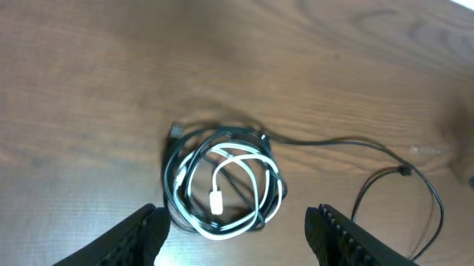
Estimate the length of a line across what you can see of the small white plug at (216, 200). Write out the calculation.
Actual span: about 3.0 cm
Opposite edges: (216, 191), (216, 214)
Apparent span = 214 - 191 = 23 px
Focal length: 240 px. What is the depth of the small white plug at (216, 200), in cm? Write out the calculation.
Distance from the camera = focal length * actual span / apparent span = 240 * 3.0 / 23 = 31.3 cm
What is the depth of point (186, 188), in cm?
27.7
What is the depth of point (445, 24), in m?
0.472
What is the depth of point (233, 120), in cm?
30.9
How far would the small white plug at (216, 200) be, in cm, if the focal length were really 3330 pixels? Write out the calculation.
Distance from the camera = focal length * actual span / apparent span = 3330 * 3.0 / 23 = 434.3 cm
